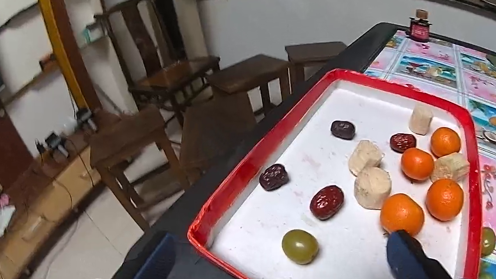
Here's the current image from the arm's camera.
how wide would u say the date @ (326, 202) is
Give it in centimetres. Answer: 2 cm or so.
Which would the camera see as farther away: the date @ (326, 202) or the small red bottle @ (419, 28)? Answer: My answer is the small red bottle.
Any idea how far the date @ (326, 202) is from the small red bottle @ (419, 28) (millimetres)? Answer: approx 626 mm
